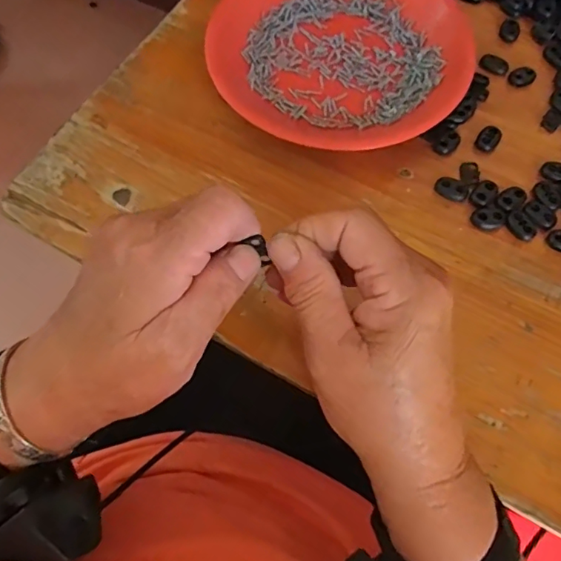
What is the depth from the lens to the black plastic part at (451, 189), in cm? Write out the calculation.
Opposite edges: (435, 182), (468, 196)
True size across the view ≈ 2.4 cm
Size in pixels = √((468 - 435)² + (196 - 182)²) = 36 px
Focal length ≈ 510 px
Depth = focal length × true size / size in pixels = 510 × 2.4 / 36 = 34.0 cm
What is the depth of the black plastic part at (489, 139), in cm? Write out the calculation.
Opposite edges: (496, 126), (480, 151)
True size across the view ≈ 2.1 cm
Size in pixels = √((496 - 480)² + (151 - 126)²) = 30 px
Depth = focal length × true size / size in pixels = 510 × 2.1 / 30 = 35.7 cm
